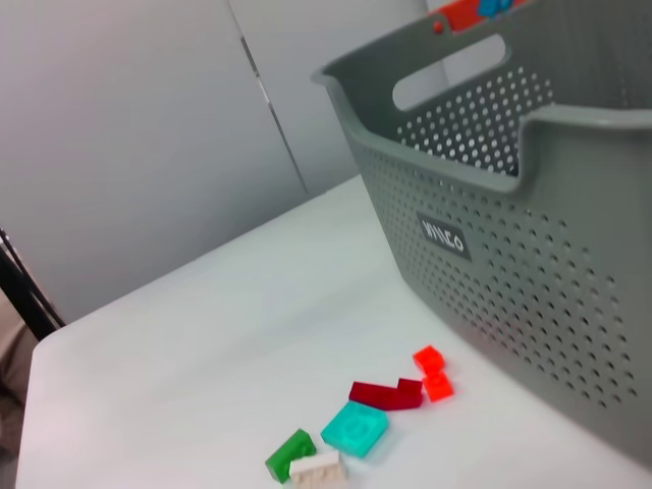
camera depth of the surface at (350, 46) ... 807 millimeters
viewer distance to the surface at (456, 185) ... 316 millimeters
measured depth of the surface at (320, 288) ... 582 millimeters
depth to the surface at (418, 126) ... 519 millimeters
the surface at (432, 174) ↔ the surface at (493, 198) distance ... 51 millimeters
the surface at (26, 242) vs the surface at (432, 174) farther ... the surface at (26, 242)
the surface at (493, 198) depth ... 288 millimeters
